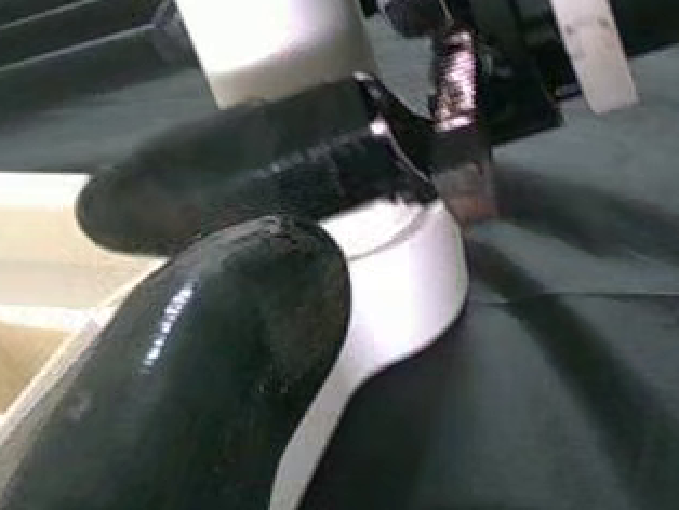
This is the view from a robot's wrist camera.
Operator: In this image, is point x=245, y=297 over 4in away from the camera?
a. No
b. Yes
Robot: a
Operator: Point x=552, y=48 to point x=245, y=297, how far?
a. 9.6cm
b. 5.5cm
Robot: a
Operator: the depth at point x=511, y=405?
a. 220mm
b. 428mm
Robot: a
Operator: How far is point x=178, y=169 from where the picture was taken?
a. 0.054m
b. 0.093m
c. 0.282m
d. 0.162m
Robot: d
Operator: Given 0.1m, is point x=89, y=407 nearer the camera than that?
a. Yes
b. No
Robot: a
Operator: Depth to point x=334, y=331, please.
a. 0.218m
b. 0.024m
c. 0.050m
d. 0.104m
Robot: d
